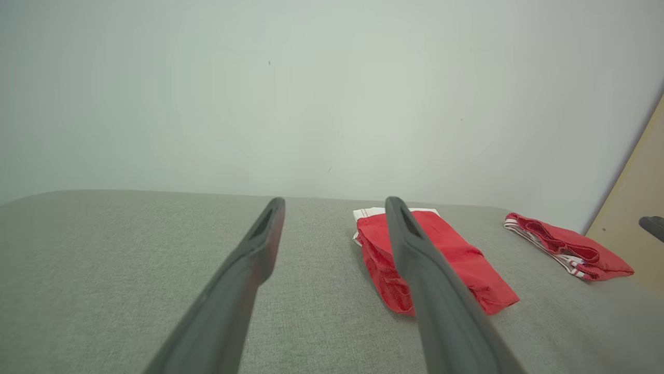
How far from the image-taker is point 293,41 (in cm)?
54.3

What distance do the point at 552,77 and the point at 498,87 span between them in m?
0.196

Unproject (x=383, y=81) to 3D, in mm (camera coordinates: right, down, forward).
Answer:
(131, -242, 618)

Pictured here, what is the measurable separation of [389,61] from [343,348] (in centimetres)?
59.4

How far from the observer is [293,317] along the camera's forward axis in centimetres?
22.8

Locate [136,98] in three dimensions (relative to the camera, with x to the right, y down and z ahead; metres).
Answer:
(-0.407, -0.172, 0.518)

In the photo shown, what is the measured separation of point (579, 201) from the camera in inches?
36.68

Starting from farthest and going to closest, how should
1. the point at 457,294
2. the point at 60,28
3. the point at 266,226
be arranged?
the point at 60,28 → the point at 266,226 → the point at 457,294

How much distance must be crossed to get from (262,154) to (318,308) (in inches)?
17.56

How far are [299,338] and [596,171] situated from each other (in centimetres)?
124.3

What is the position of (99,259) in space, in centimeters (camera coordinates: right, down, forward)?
(-23.5, 8.1, 24.8)

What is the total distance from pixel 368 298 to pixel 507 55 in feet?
2.476

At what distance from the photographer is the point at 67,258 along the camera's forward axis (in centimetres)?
24.4

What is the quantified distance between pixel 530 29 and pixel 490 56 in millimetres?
140

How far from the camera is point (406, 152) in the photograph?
0.702 metres

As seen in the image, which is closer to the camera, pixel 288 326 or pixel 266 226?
pixel 266 226

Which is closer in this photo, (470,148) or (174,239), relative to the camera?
(174,239)

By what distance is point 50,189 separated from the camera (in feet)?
1.768

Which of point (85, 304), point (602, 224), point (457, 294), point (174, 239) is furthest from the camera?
point (602, 224)

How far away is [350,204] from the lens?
475 mm

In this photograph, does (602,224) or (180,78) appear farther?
(602,224)

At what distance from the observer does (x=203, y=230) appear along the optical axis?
0.321 meters

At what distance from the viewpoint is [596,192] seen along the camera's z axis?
93.5 centimetres
